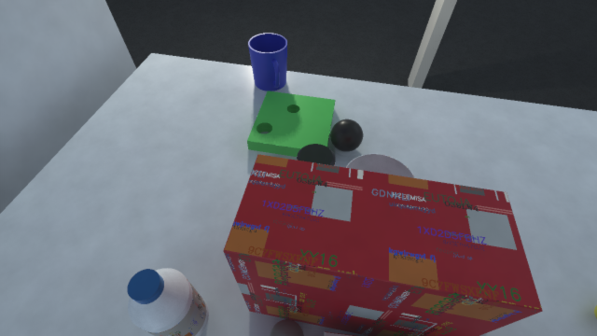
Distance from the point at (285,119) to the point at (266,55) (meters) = 0.145
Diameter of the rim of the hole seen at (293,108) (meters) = 0.027
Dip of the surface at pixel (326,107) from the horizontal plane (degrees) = 0
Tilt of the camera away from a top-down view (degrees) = 39
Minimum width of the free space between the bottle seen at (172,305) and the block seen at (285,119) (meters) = 0.277
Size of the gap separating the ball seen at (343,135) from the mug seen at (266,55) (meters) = 0.170
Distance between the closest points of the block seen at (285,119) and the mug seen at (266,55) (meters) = 0.013
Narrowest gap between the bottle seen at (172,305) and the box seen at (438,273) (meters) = 0.054
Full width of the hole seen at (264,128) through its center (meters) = 0.032
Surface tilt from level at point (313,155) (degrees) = 0
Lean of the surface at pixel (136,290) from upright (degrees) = 90
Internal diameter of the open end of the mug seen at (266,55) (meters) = 0.079
